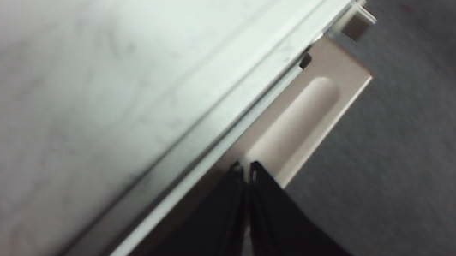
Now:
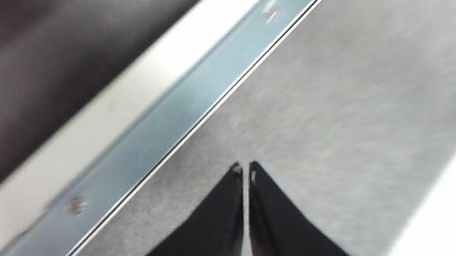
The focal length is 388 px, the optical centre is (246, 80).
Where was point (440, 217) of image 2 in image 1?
out of view
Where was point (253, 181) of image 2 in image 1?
on the gripper
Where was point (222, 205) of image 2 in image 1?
on the gripper
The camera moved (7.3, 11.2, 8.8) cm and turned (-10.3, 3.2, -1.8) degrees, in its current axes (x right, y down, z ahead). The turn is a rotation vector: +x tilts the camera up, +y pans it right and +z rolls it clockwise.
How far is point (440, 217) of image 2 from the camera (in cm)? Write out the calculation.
Match in image 1: out of view, so can't triangulate
Depth ~ 24.4 cm
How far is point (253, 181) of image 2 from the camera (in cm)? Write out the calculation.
Match in image 1: it moves with the camera, so can't triangulate
Depth ~ 10.6 cm
